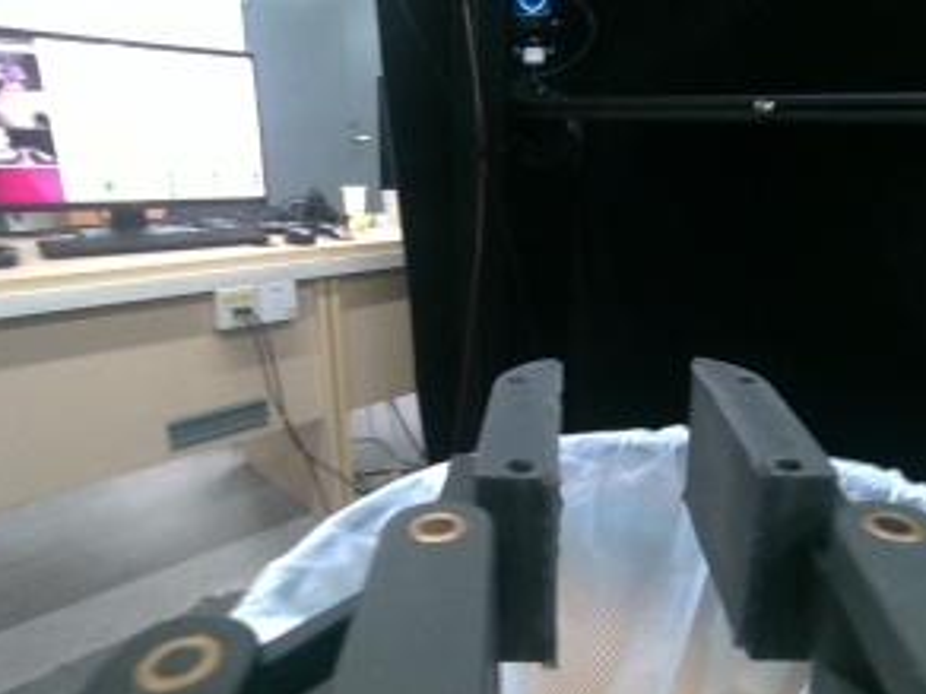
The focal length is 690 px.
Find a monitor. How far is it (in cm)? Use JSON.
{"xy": [109, 125], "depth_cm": 150.4}
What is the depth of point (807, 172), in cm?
109.1
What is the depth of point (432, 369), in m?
1.55
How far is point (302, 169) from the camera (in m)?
4.57
